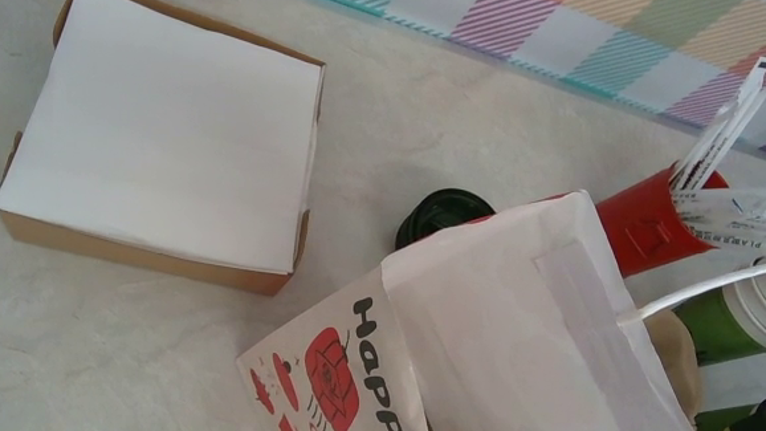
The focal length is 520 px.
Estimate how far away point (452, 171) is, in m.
0.552
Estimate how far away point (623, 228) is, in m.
0.532
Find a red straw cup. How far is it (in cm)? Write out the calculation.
Position in the image: (650, 238)
Edges: (631, 187), (669, 263)
Size in the image = sqrt((669 - 631)**2 + (263 - 187)**2) = 85 px
True size ~ 8.5 cm
Depth = focal length * true size / size in the image = 520 * 8.5 / 85 = 52.0 cm
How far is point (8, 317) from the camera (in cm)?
36.9
